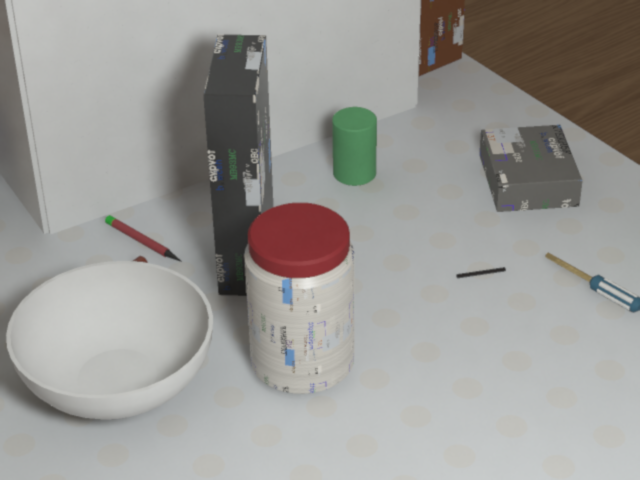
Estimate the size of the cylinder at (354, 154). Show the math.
Actual size ≈ 6.7 cm
Endpoints: (354, 107), (354, 185)
Size in the image = 185 − 107 = 78 px
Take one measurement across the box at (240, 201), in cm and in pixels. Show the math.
Actual size ≈ 20.3 cm
Endpoints: (233, 35), (244, 295)
Size in the image = √((244 − 233)² + (295 − 35)²) = 260 px
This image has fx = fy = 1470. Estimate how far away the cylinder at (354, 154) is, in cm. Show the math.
Depth = focal length × actual size / size in the image = 1470 × 6.7 / 78 = 126.3 cm
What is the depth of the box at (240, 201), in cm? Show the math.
Depth = focal length × actual size / size in the image = 1470 × 20.3 / 260 = 114.8 cm
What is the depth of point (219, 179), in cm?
108.0
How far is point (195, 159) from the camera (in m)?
1.253
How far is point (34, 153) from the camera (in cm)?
116.7
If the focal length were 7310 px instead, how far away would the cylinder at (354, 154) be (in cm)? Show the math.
Depth = focal length × actual size / size in the image = 7310 × 6.7 / 78 = 627.9 cm
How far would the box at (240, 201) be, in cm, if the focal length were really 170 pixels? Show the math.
Depth = focal length × actual size / size in the image = 170 × 20.3 / 260 = 13.3 cm
